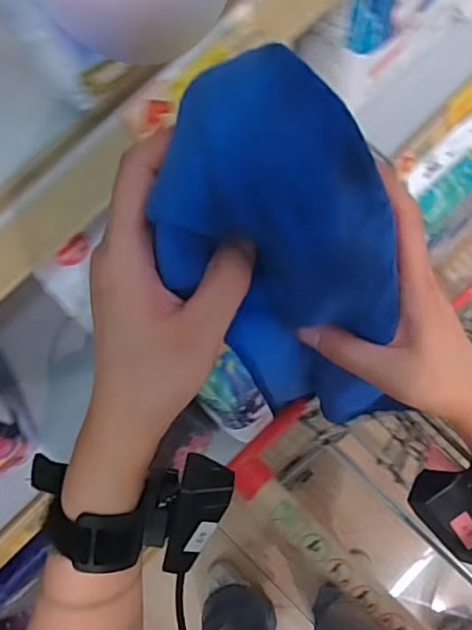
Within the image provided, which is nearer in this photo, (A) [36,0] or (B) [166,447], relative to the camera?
(A) [36,0]

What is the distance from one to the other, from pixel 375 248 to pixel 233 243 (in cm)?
6.5

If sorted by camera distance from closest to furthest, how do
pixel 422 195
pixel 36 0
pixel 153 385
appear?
pixel 153 385 → pixel 36 0 → pixel 422 195

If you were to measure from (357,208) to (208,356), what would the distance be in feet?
0.30

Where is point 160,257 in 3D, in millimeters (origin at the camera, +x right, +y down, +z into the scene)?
(-30, -21, 259)

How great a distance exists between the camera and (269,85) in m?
0.22

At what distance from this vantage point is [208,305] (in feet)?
0.84

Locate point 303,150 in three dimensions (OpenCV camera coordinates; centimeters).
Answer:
(2.7, -5.8, 22.9)

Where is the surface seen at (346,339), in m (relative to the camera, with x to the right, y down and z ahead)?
(0.062, 0.015, 0.312)

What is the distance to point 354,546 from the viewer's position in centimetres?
128.2

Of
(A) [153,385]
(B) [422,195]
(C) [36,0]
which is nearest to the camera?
(A) [153,385]

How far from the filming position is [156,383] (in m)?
0.26

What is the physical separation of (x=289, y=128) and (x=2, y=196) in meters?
0.26

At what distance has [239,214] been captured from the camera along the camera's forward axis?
235mm

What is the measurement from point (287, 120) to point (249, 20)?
0.870ft

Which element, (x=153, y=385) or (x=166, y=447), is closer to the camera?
(x=153, y=385)

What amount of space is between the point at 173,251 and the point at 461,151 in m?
0.93

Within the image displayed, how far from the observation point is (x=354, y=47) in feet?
2.69

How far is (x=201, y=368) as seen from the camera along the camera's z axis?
0.26 meters

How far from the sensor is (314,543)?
411mm

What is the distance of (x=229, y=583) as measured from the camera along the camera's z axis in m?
1.27

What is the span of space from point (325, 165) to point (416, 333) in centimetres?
12.0
